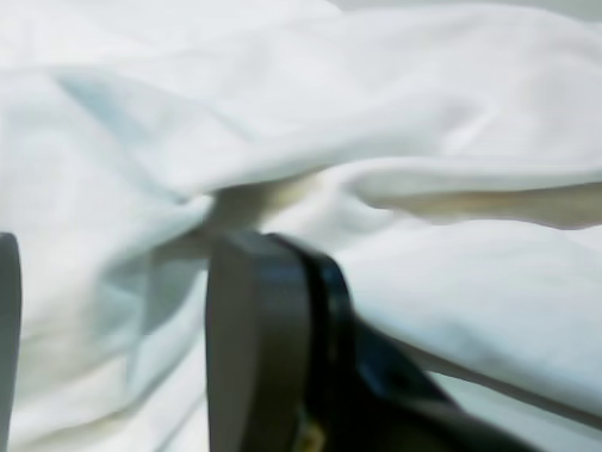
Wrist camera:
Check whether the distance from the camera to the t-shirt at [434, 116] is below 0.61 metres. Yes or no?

yes

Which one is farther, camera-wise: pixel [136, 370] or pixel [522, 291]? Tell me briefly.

When pixel [136, 370] and pixel [522, 291] are compared by camera distance, the farther is pixel [522, 291].

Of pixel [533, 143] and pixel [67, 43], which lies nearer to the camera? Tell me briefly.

Of pixel [533, 143] and pixel [67, 43], the lower depth value goes to pixel [533, 143].

